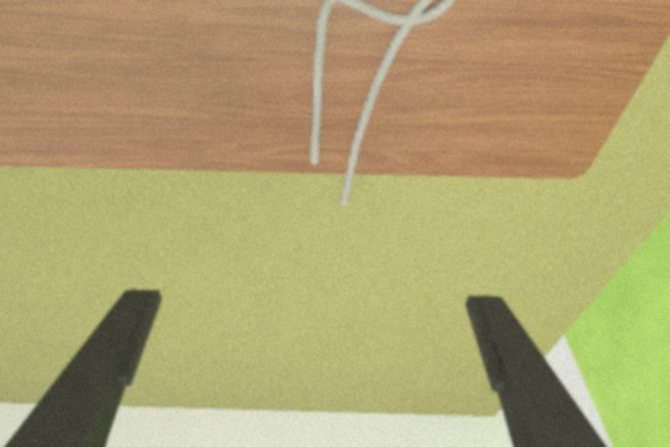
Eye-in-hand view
(1) how far sideways is point (x=646, y=148) from the tool tip
Answer in cm. Roughly is fine. Reply in plain English.
Solution: About 26 centimeters to the right, I think.
(2) From the jaws, how far left or right is point (x=608, y=58), in cm? Roughly is fine. Reply in plain English.
Solution: Approximately 20 centimeters to the right.
(3) Horizontally speaking, is point (x=88, y=116) right of the tool tip?
Solution: Nope
(4) What distance is point (x=88, y=116) from the camera at, in cm? Roughly is fine. Reply in plain English.
Solution: The depth is 32 centimeters.
(5) how far till the fingertips are even with point (x=646, y=148)
Answer in cm. Roughly is fine. Reply in plain English.
Solution: Point (x=646, y=148): 21 centimeters.
(6) What forward distance along the gripper's pointing direction separates the fingertips from point (x=608, y=58), in cm? Roughly is fine. Reply in plain English.
Solution: Point (x=608, y=58): 20 centimeters.
